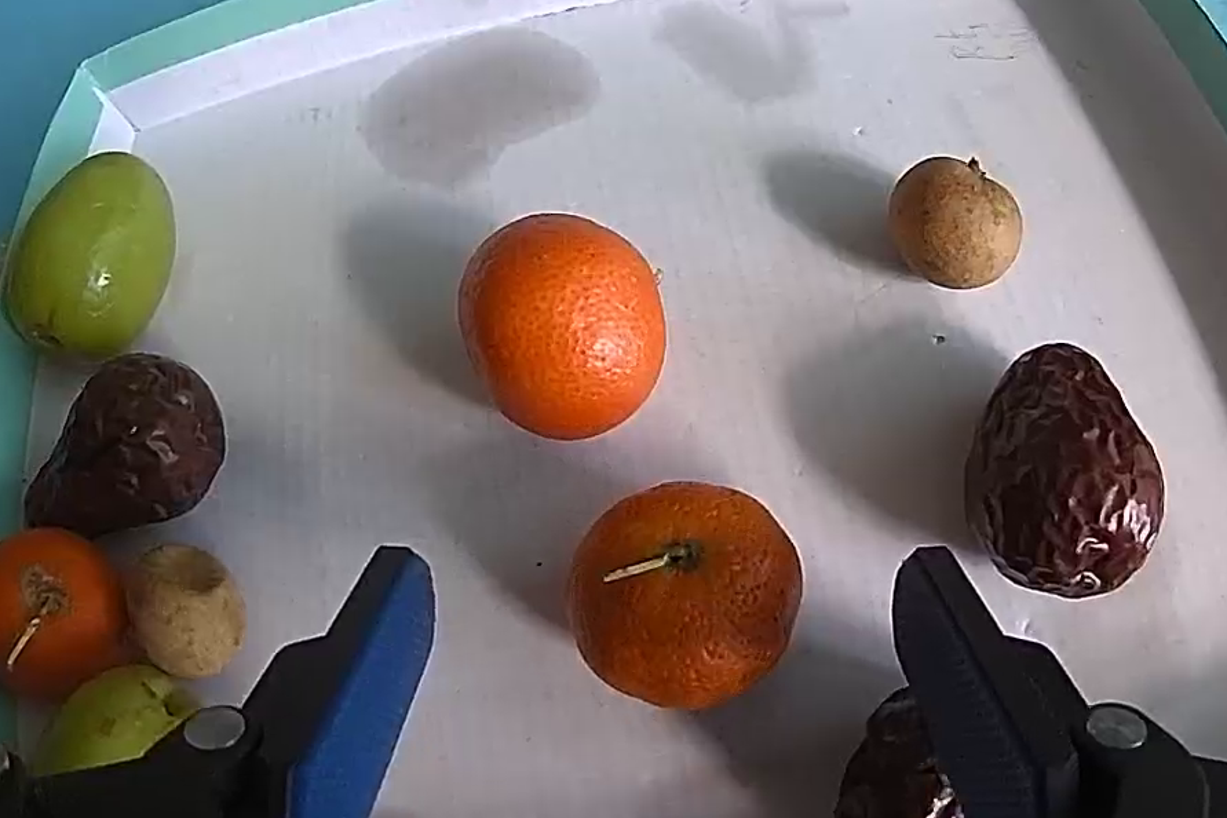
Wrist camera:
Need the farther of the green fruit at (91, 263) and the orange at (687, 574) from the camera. green fruit
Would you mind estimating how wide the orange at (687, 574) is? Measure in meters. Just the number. 0.035
